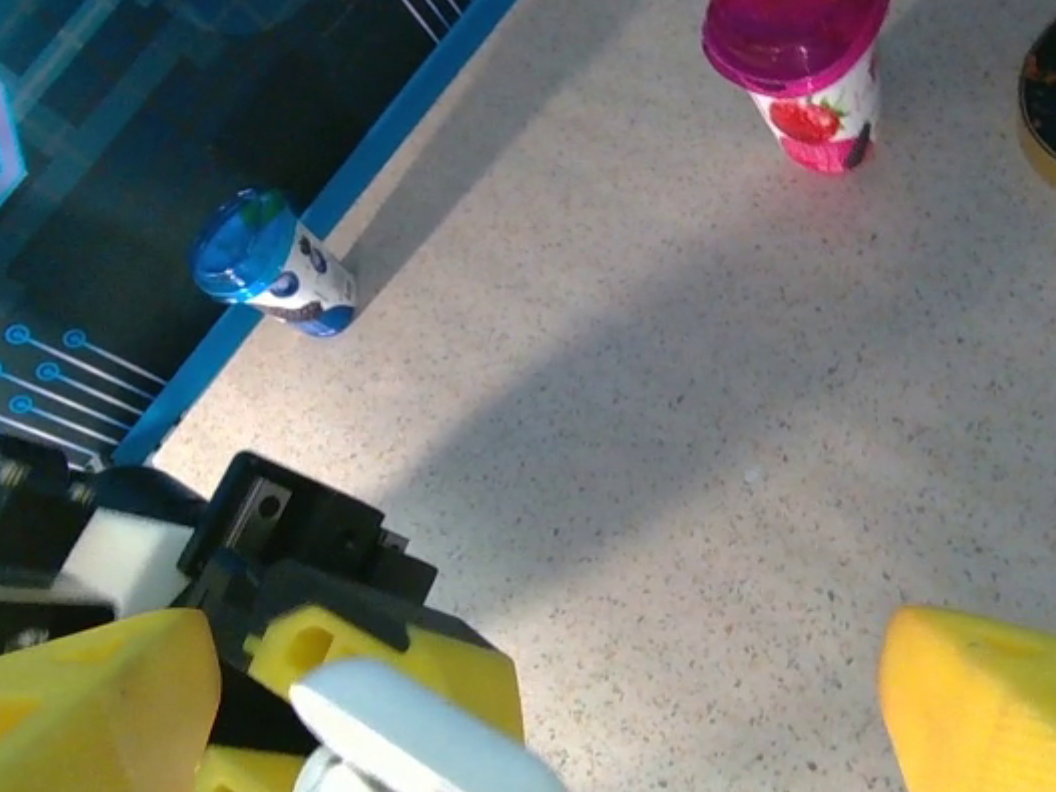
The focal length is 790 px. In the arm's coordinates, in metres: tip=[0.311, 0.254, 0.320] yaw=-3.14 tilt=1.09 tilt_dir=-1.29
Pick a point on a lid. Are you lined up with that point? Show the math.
Lid: at (792, 23)
Spot straight below the gripper: (896, 787)
Gap right in the picture ≈ 0.043 m (measured in the arm's xy plane; from this camera angle, the point appears left of the landing spot)
Gap up in the picture ≈ 0.333 m
Picture right, in the arm's axes = (cos(yaw), sin(yaw)) = (cos(-3.14), sin(-3.14)) = (-1.000, -0.002)
Picture up, in the arm's axes = (-sin(yaw), cos(yaw)) = (0.002, -1.000)
Move = gap right × picture right + gap up × picture up = 0.043 × (-1.000, -0.002) + 0.333 × (0.002, -1.000) = (-0.042, -0.333) m
Target = tip + move = (0.311, 0.254) + (-0.042, -0.333) = (0.269, -0.079) m
Distance to move = √((-0.042)² + (-0.333)²) = 0.336 m
Lined up (within 0.02 m)? 0.336 ≥ 0.02, so no
